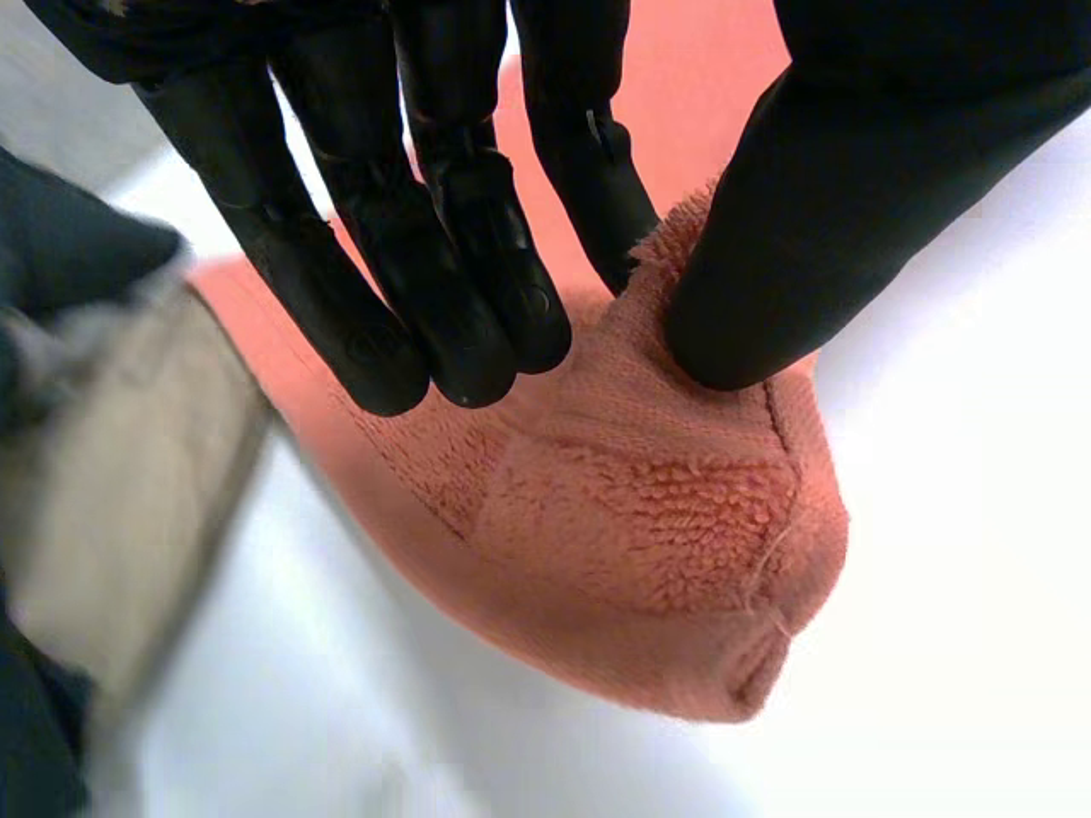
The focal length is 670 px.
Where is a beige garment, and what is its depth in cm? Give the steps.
Location: (138, 472)
Edge pixels: (39, 645), (228, 339)
Size in pixels = sqrt((228 - 39)**2 + (645 - 339)**2) = 360 px
Actual size ~ 13.6 cm
Distance from the camera = focal length * actual size / size in pixels = 670 * 13.6 / 360 = 25.3 cm
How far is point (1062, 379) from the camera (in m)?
0.241
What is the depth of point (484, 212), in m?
0.130
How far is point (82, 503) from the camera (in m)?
0.250
